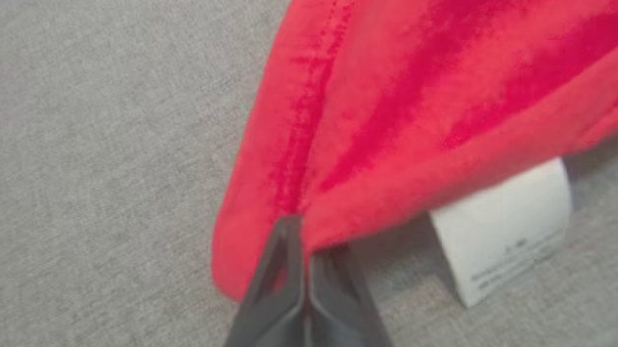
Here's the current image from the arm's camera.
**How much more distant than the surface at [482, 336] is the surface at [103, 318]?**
0.022 meters

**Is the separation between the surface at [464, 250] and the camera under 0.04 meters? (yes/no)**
no

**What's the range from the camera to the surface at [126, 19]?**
0.181 meters

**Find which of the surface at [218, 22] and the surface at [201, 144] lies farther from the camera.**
the surface at [218, 22]

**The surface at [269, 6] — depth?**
0.162 meters

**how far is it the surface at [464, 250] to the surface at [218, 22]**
0.115 meters

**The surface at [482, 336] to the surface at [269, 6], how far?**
0.119 meters

